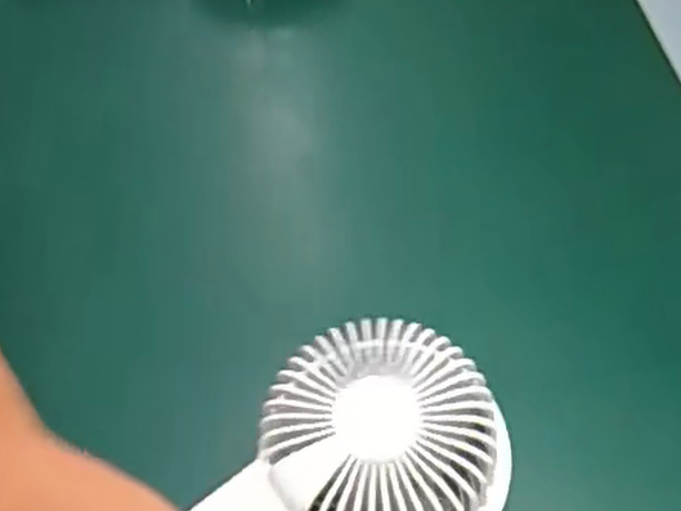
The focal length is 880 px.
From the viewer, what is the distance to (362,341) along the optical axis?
321 millimetres

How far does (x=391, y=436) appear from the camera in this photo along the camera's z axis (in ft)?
0.965

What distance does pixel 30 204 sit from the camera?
64.7 centimetres

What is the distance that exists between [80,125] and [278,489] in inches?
14.08

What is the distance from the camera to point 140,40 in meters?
0.500

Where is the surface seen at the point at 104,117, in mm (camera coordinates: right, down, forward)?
(-149, -89, 570)

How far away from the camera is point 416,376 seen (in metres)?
0.301

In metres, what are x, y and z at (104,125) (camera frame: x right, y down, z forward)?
(-0.151, -0.085, 0.576)

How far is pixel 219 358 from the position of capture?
761mm

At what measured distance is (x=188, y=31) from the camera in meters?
0.492

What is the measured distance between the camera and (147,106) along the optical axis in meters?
0.556

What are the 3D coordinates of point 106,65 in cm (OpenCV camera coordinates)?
(-13.8, -11.3, 52.5)

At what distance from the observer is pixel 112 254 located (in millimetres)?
683
